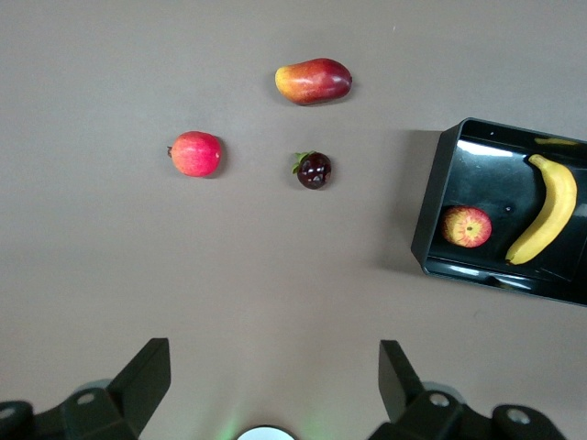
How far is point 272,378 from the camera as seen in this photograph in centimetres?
69.9

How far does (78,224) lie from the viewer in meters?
0.66

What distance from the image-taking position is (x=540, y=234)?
59.0 centimetres

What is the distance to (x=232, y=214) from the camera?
0.65 metres

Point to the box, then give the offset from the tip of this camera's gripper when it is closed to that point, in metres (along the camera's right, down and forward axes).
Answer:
(429,230), offset (0.217, -0.052, 0.385)

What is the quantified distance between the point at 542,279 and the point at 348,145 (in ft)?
1.42

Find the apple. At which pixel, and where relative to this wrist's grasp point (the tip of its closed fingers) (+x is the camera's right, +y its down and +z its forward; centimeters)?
[466,227], offset (28.2, -5.6, 40.2)

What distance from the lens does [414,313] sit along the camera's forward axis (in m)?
0.67

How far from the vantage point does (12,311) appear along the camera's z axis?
27.24 inches

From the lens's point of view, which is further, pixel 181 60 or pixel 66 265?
pixel 66 265

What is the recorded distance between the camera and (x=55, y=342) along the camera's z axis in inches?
27.60

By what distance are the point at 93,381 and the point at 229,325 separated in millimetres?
311

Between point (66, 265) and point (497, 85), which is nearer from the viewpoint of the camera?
point (497, 85)

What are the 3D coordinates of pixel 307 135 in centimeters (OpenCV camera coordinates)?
(2.0, -15.4, 61.6)

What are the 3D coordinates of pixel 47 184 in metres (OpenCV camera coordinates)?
(-0.458, -0.072, 0.647)

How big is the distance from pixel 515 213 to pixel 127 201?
699 millimetres

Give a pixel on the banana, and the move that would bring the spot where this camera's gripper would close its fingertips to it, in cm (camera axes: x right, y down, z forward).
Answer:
(546,209), offset (43.4, -8.7, 43.4)

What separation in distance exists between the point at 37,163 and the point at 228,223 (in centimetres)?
36.6

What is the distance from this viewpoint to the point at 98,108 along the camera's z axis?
0.62 m
